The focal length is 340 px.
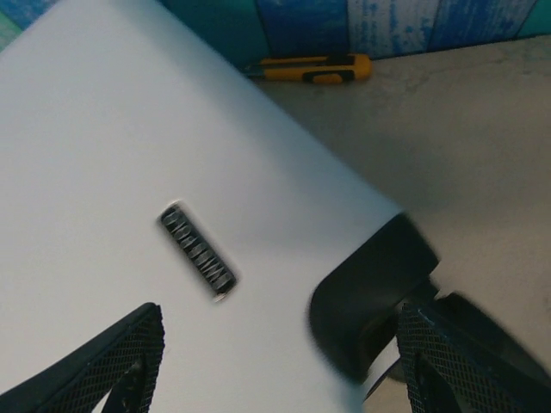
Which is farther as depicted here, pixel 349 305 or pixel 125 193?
pixel 125 193

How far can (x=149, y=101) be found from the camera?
0.199 metres

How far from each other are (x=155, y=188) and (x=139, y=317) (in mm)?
109

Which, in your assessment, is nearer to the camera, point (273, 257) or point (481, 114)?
point (273, 257)

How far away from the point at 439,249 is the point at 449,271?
0.88 inches

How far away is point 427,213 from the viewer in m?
0.344

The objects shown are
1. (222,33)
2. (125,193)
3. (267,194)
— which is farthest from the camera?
(222,33)

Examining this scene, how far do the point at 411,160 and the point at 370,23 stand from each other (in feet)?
0.529

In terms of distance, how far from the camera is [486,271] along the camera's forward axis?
317 mm

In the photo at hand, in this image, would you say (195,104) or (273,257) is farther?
(195,104)

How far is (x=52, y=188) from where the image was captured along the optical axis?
0.197 m

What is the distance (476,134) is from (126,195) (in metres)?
0.348

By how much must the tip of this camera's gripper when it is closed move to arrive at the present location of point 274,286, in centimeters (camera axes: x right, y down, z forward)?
(-0.2, 0.4, 5.5)

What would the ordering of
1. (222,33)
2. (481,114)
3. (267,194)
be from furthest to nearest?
(222,33) > (481,114) > (267,194)

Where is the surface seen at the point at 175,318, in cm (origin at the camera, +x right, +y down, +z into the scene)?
(-4.7, 5.3, 15.7)

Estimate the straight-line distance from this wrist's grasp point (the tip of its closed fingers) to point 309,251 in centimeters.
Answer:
5.8

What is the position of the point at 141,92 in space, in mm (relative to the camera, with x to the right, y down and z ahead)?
(-81, -68, 203)

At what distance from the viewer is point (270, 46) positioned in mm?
414

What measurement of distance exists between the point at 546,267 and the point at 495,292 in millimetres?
51

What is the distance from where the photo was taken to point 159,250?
16.8 centimetres

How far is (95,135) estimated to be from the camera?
0.202 meters

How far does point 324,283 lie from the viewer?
145mm

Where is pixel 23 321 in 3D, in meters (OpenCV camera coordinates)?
(-0.133, 0.062, 0.176)

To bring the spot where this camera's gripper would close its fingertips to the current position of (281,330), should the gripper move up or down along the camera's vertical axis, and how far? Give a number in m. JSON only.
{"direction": "down", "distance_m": 0.022}

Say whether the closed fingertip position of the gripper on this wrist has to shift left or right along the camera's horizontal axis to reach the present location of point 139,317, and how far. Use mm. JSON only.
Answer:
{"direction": "left", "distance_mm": 35}

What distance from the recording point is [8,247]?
192 millimetres

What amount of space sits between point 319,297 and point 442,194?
0.848ft
